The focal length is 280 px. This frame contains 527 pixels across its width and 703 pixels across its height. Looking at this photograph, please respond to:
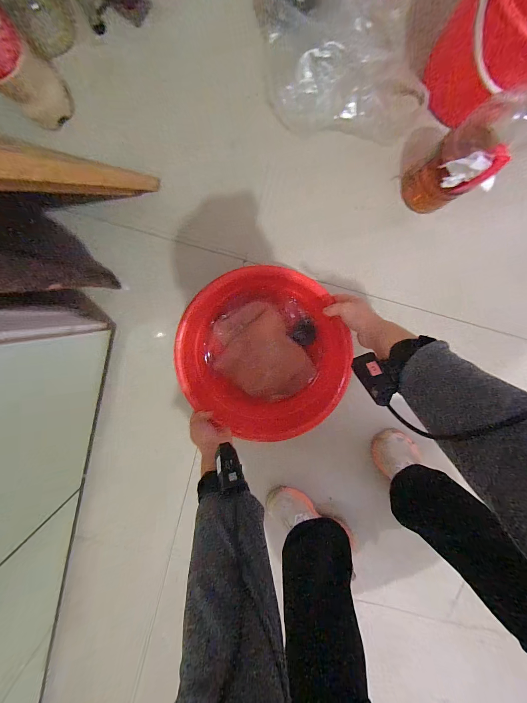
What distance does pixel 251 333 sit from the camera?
64.6 centimetres

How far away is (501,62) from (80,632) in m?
1.690

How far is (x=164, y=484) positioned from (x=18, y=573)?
0.607m

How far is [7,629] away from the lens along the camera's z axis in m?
0.554

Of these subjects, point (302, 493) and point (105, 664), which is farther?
point (105, 664)

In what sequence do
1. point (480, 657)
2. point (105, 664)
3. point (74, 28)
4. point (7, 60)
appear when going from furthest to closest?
point (105, 664)
point (480, 657)
point (74, 28)
point (7, 60)

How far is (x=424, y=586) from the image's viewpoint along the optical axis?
90.7cm

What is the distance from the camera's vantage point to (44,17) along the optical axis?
0.498 m

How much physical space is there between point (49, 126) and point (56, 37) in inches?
5.78

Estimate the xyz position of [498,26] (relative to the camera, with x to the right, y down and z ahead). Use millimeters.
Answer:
(332, -459, 391)

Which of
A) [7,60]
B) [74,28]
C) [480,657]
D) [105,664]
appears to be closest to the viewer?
[7,60]

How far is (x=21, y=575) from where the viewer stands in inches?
21.58

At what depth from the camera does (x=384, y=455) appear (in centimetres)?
66.7

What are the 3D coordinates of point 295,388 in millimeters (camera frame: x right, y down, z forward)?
(75, 86, 648)

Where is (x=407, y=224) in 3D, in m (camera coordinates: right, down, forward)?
(0.350, -0.309, 0.671)

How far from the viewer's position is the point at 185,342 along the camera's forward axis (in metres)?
0.553

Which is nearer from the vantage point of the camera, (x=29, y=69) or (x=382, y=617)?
(x=29, y=69)

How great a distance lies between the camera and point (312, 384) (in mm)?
638

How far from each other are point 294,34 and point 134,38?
0.335 meters

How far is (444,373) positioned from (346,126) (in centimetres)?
54.8

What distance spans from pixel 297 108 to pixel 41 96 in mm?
472

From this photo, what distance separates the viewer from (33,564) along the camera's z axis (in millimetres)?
574

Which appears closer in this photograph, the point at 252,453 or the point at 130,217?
the point at 130,217
